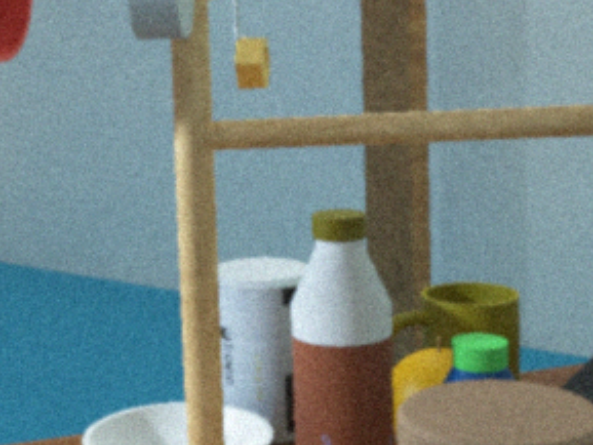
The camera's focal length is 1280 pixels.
Depth reading at the nut located at (253, 62)?
641 millimeters.
Depth reading at the bottle located at (343, 374)?
714 millimeters.
Depth reading at the spot at (142, 419)?
815 millimeters.
Depth reading at the spot at (280, 421)?
834 millimeters.
Depth reading at the spot at (454, 138)?
529 millimeters.
Depth reading at the spot at (140, 411)?
816 millimeters.
Along the viewing direction, how far away is the spot at (356, 294)?
712 millimeters.
distance from the nut located at (253, 62) to the bottle located at (343, 374)?
185 millimeters.
